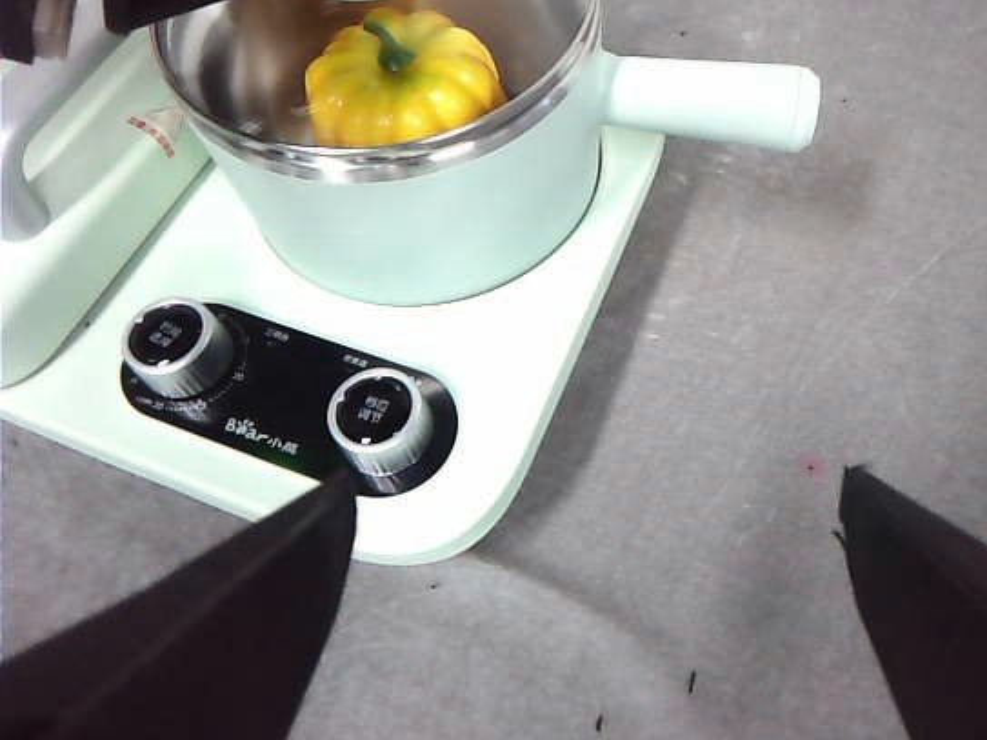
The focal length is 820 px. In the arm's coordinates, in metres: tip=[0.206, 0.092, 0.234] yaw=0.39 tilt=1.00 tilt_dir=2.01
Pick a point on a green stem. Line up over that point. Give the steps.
Green stem: pixel (393, 57)
Going straight down, the gripper lands at: (643, 729)
Offset right in the picture ≈ -0.088 m
Offset up in the picture ≈ 0.219 m
Picture right, in the arm's axes = (cos(yaw), sin(yaw)) = (cos(0.39), sin(0.39)) = (0.925, 0.380)
Picture up, in the arm's axes = (-sin(yaw), cos(yaw)) = (-0.380, 0.925)
Move = offset right · picture right + offset up · picture up = -0.088 · (0.925, 0.380) + 0.219 · (-0.380, 0.925) = (-0.165, 0.169) m
New position = tip + move = (0.206, 0.092) + (-0.165, 0.169) = (0.041, 0.261) m
Distance to move = √((-0.165)² + 0.169²) = 0.236 m
Lined up already (within 0.02 m)? 0.236 ≥ 0.02, so no
